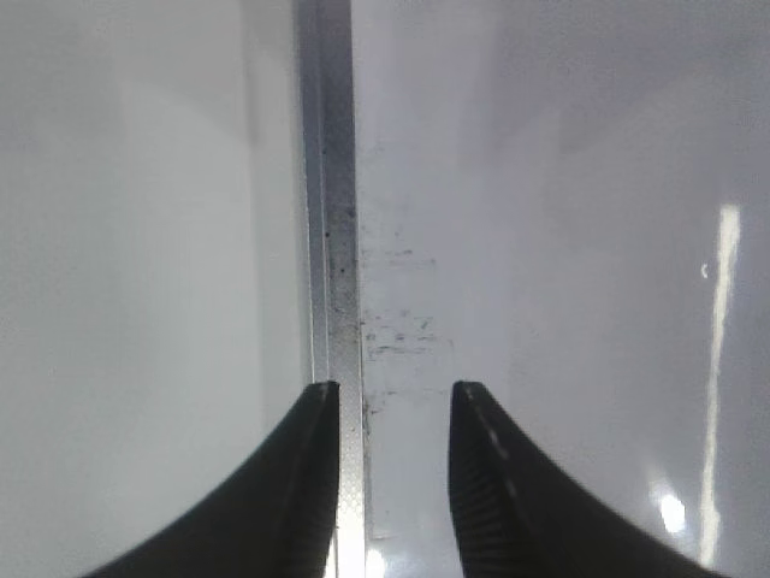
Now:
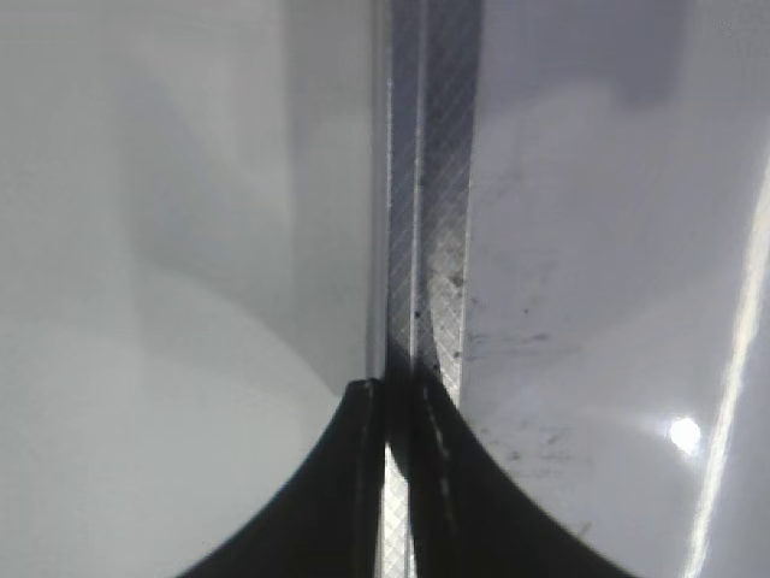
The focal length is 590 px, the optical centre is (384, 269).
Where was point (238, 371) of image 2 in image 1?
[219, 278]
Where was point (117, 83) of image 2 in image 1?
[153, 101]
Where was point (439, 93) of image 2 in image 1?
[335, 105]
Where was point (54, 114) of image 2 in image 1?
[116, 118]
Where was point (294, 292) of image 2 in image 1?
[254, 226]
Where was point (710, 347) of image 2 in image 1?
[518, 263]
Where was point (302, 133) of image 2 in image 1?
[257, 129]
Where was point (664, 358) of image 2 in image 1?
[490, 271]
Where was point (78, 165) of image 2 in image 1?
[128, 147]
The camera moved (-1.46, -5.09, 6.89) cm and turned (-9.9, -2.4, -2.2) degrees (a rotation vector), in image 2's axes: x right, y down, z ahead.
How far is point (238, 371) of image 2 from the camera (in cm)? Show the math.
In image 1: (219, 278)
Lens distortion: small
Corrected for the turn = (219, 278) rotated by (9.9, 2.4, 2.2) degrees = (245, 170)
Parallax in y = 170 - 371 = -201 px
Pixels from centre = 170 - 269 = -99 px
Depth = (focal length * move down - pixels from centre * move ahead) / parallax = (590 * (-5.09) - (-99) * 6.89) / (-201) = (-3003.1 - (-682.11)) / (-201) = -2320.99 / (-201) = 11.5 cm
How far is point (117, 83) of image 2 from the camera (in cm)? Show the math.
In image 1: (153, 101)
Lens distortion: small
Corrected for the turn = (153, 101) rotated by (9.9, 2.4, 2.2) degrees = (175, -21)
Parallax in y = -21 - 83 = -104 px
Pixels from centre = -21 - 269 = -290 px
Depth = (focal length * move down - pixels from centre * move ahead) / parallax = (590 * (-5.09) - (-290) * 6.89) / (-104) = (-3003.1 - (-1998.1)) / (-104) = -1005 / (-104) = 9.7 cm
